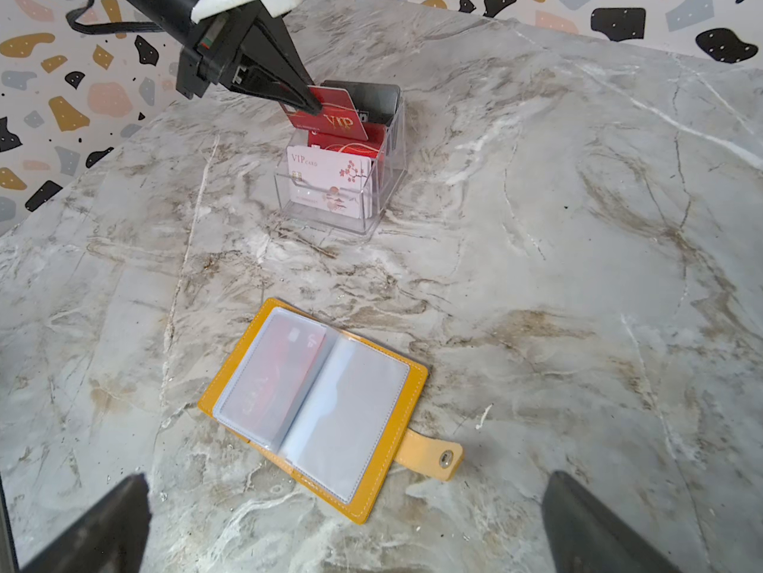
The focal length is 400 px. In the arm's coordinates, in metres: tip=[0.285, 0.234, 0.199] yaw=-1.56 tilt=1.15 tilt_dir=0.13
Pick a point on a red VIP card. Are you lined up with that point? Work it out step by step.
Red VIP card: at (341, 123)
Where the gripper would land if it went straight down: (425, 558)
Gap right in the picture: about -0.028 m
Gap up in the picture: about 0.301 m
Picture right, in the arm's axes = (cos(yaw), sin(yaw)) = (cos(-1.56), sin(-1.56)) = (0.011, -1.000)
Picture up, in the arm's axes = (-sin(yaw), cos(yaw)) = (1.000, 0.011)
Move = gap right * picture right + gap up * picture up = -0.028 * (0.011, -1.000) + 0.301 * (1.000, 0.011) = (0.301, 0.031) m
New position = tip + move = (0.285, 0.234) + (0.301, 0.031) = (0.586, 0.265) m
Distance to move = sqrt(0.301^2 + 0.031^2) = 0.303 m
Lined up (within 0.02 m)? 0.303 >= 0.02, so no
